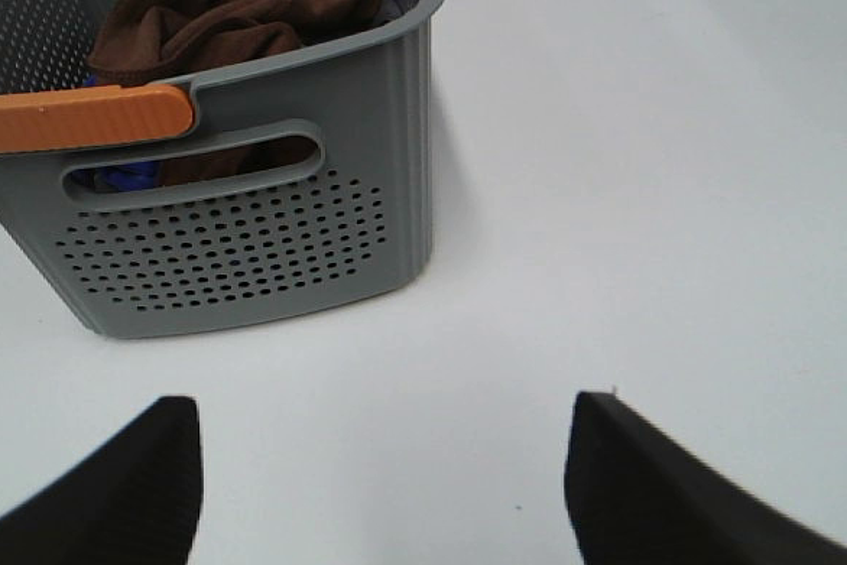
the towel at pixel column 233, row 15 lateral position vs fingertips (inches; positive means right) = -3.2
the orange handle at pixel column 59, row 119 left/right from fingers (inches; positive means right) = -5.0
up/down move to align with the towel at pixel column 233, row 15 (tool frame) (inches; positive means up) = 2.2
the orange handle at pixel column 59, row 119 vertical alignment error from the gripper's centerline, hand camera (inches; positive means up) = 0.9
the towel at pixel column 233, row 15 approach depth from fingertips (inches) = 13.5
